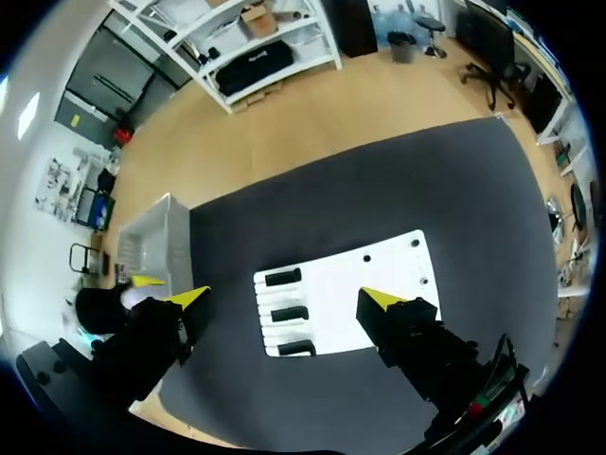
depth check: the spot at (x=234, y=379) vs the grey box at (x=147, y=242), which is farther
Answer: The grey box at (x=147, y=242) is further away.
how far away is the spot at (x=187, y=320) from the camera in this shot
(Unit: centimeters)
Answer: Roughly 7.6 cm.
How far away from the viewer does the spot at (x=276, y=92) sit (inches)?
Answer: Around 62.3 in.
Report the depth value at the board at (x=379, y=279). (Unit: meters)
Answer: The camera is 0.273 m from the board at (x=379, y=279).
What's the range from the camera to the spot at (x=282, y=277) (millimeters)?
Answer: It's 312 mm away.
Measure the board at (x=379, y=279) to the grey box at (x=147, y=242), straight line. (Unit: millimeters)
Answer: It's about 668 mm.
